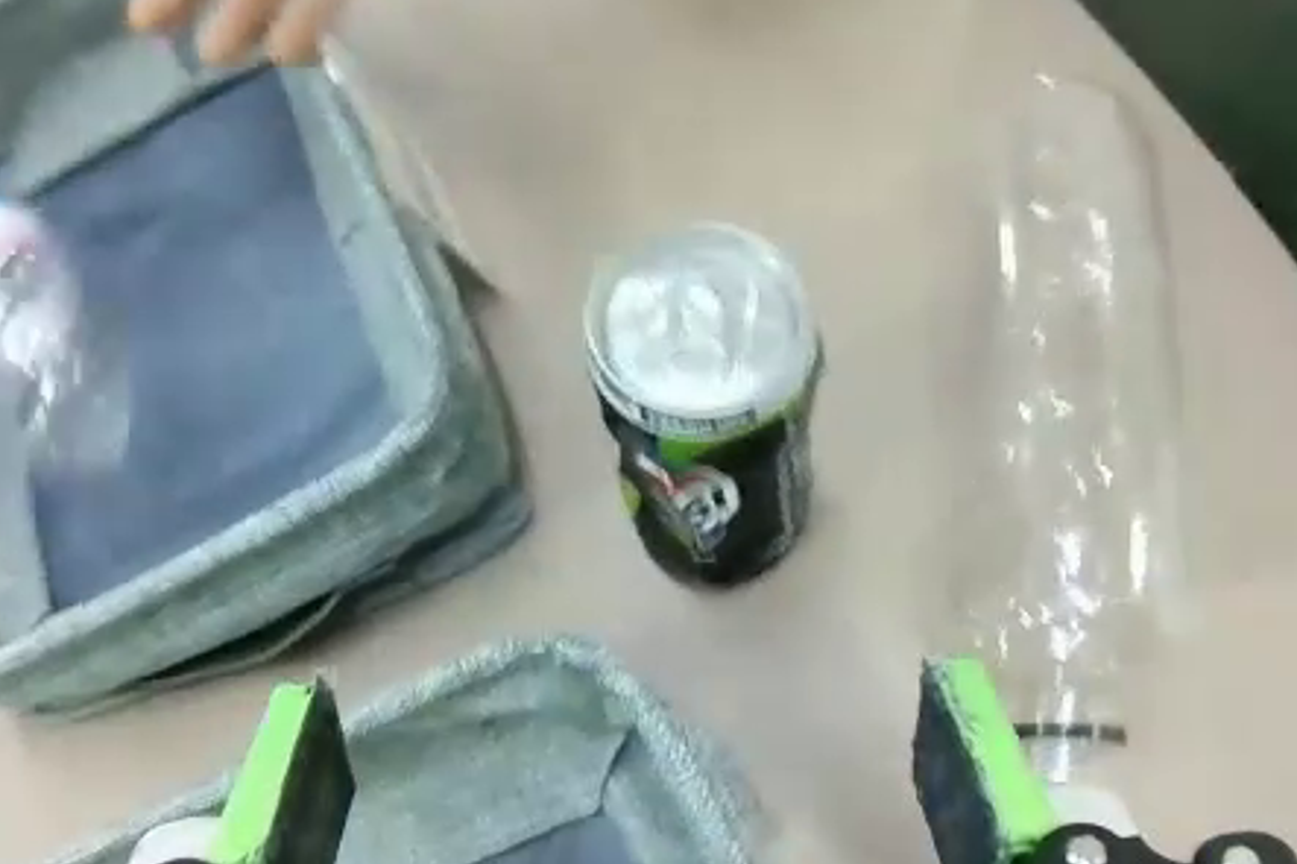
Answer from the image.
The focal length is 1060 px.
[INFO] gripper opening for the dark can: 0.053 m
